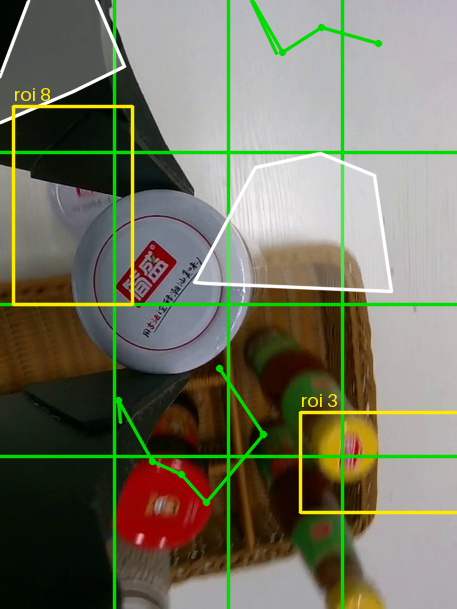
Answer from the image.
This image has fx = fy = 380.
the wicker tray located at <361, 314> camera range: 0.328 m
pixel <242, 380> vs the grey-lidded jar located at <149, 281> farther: pixel <242, 380>
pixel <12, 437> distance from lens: 0.076 m
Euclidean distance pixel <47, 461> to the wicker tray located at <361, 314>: 0.306 m
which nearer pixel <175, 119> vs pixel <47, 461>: pixel <47, 461>
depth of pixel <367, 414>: 0.347 m
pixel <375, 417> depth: 0.348 m
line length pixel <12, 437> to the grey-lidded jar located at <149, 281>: 0.060 m
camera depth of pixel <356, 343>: 0.333 m
